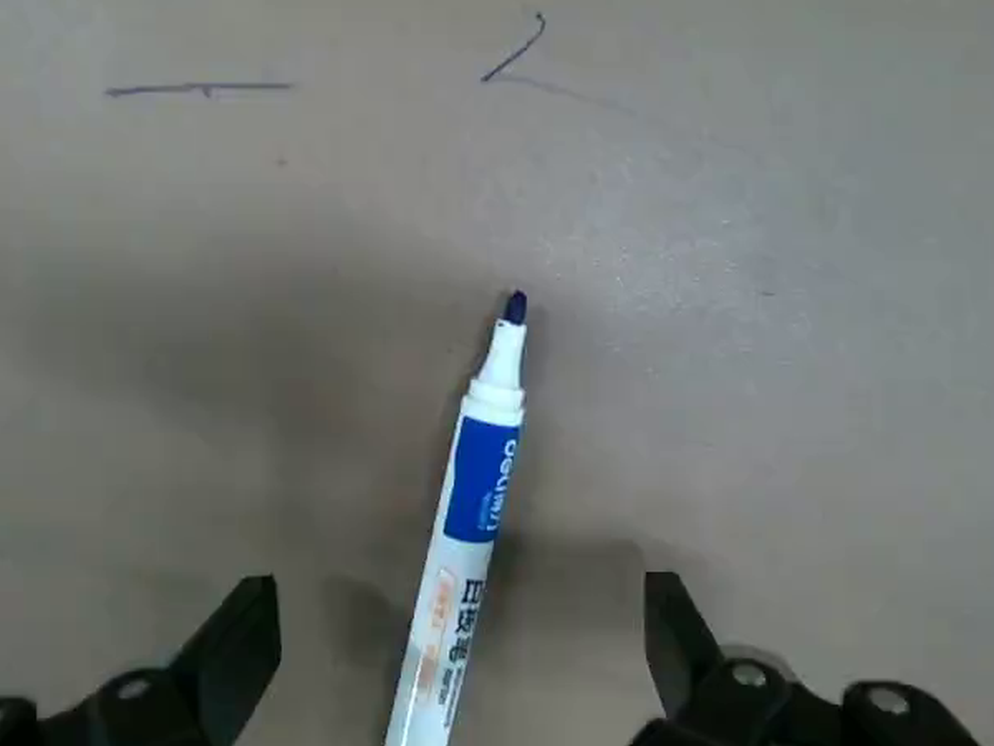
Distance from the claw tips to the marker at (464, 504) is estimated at 2.2 cm.
